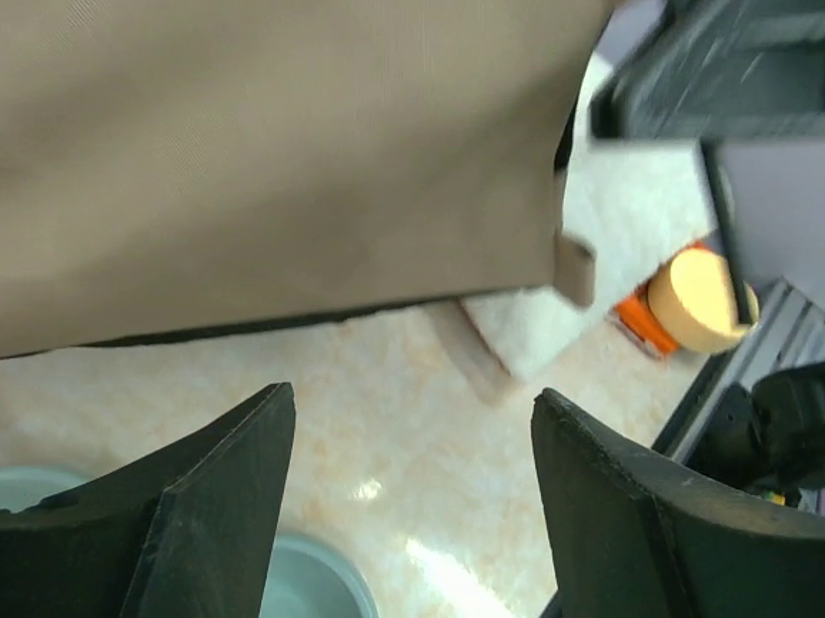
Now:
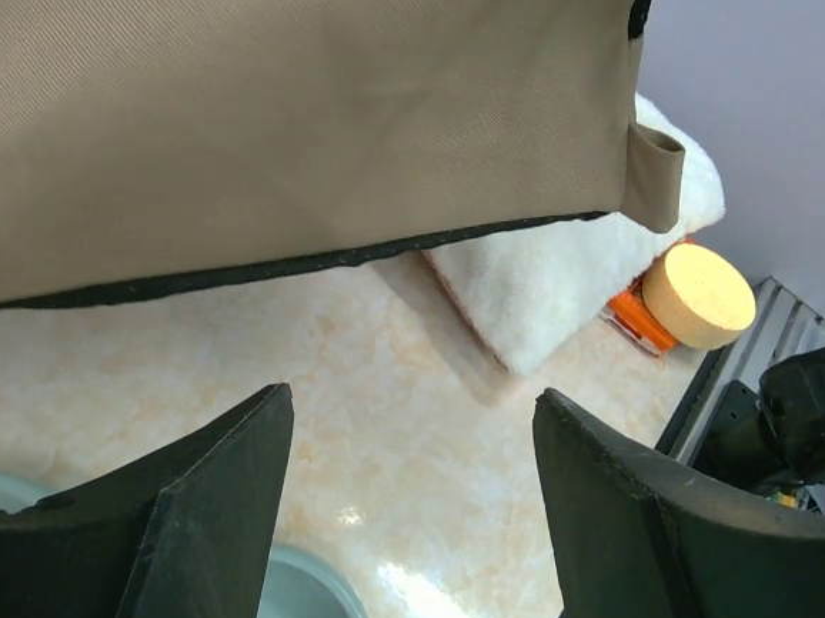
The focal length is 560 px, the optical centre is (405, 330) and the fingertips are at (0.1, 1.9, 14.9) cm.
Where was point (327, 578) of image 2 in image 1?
[337, 565]
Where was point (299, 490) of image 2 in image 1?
[314, 483]
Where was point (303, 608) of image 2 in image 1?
[315, 588]
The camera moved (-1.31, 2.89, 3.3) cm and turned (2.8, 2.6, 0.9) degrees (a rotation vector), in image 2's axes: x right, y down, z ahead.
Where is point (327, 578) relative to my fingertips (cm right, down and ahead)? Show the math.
In image 1: (337, 565)
Lens distortion: small
With the camera's turn undone = (337, 565) rotated by (-2.8, -2.6, -0.9) degrees = (313, 601)
Shift in y = 601 - 578 = 23 px
Pixels from centre = 601 - 330 = 271 px
Depth = (focal length × move down - pixels from centre × move ahead) / shift = (560 × 2.89 - 271 × 3.3) / 23 = (1618.4 - 894.3) / 23 = 724.1 / 23 = 31.5 cm
Right of the camera = (x - centre x) × depth / focal length = (327 - 405) × 31.5 / 560 = -4.4 cm
Down from the camera = (y - centre y) × depth / focal length = (578 - 330) × 31.5 / 560 = 13.9 cm
Offset = (right, down, depth) - fingertips = (-4.4, 13.9, 31.5) - (0.1, 1.9, 14.9) = (-4.5, 12.0, 16.6) cm
Between the fingers? no
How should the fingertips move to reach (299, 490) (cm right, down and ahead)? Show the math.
In image 1: (314, 483)
Lens distortion: small
With the camera's turn undone = (314, 483) rotated by (-2.8, -2.6, -0.9) degrees = (289, 516)
Shift in y = 516 - 490 = 26 px
Pixels from centre = 516 - 330 = 186 px
Depth = (focal length × move down - pixels from centre × move ahead) / shift = (560 × 2.89 - 186 × 3.3) / 26 = (1618.4 - 613.8) / 26 = 1004.6 / 26 = 38.6 cm
Right of the camera = (x - centre x) × depth / focal length = (299 - 405) × 38.6 / 560 = -7.3 cm
Down from the camera = (y - centre y) × depth / focal length = (490 - 330) × 38.6 / 560 = 11.0 cm
Offset = (right, down, depth) - fingertips = (-7.3, 11.0, 38.6) - (0.1, 1.9, 14.9) = (-7.4, 9.1, 23.7) cm
Between the fingers? no
